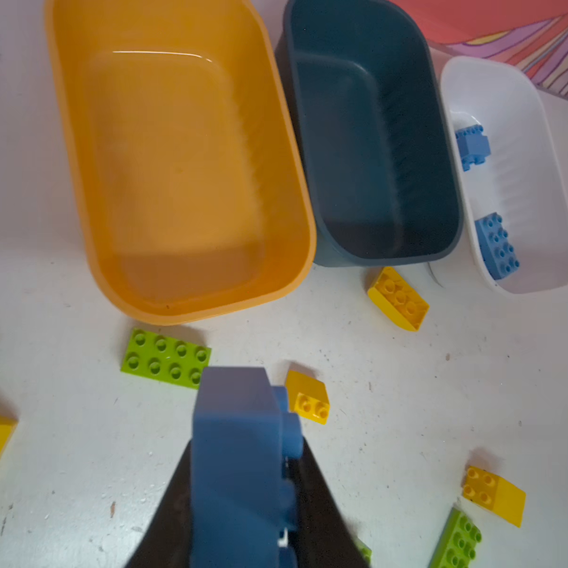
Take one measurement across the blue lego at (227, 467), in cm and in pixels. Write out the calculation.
Physical size: about 2.0 cm
Opposite edges: (190, 467), (284, 468)
Apparent size = sqrt((284 - 190)^2 + (468 - 467)^2) = 94 px
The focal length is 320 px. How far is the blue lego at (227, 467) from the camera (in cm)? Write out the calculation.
Depth = focal length * physical size / apparent size = 320 * 2.0 / 94 = 6.8 cm
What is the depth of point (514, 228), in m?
0.402
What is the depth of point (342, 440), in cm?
29.9
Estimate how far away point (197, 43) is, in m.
0.293
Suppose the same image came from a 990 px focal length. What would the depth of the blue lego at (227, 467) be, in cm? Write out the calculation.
Depth = focal length * physical size / apparent size = 990 * 2.0 / 94 = 21.1 cm
